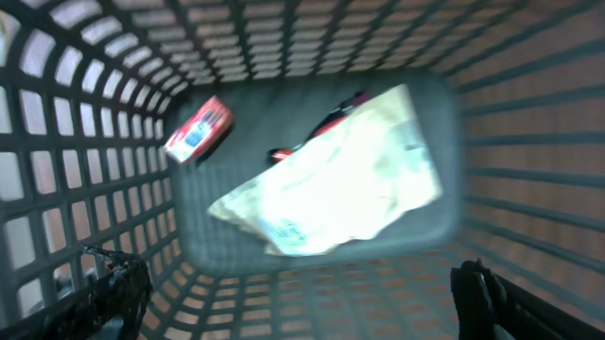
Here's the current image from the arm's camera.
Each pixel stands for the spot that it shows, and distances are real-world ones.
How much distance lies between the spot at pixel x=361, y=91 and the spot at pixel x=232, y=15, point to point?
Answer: about 204 millimetres
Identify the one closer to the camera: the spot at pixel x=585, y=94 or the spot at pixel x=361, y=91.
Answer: the spot at pixel x=585, y=94
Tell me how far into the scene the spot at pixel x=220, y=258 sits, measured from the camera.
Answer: about 375 millimetres
